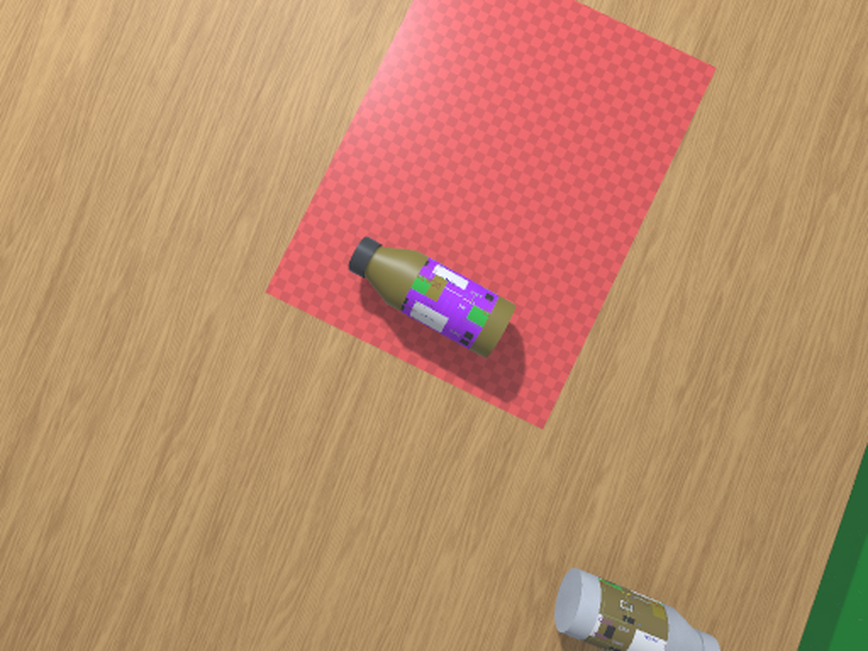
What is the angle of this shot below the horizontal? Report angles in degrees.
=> 88
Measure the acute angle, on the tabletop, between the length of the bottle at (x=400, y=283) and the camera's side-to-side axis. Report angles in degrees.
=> 29
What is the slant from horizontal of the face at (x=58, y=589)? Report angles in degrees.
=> 0
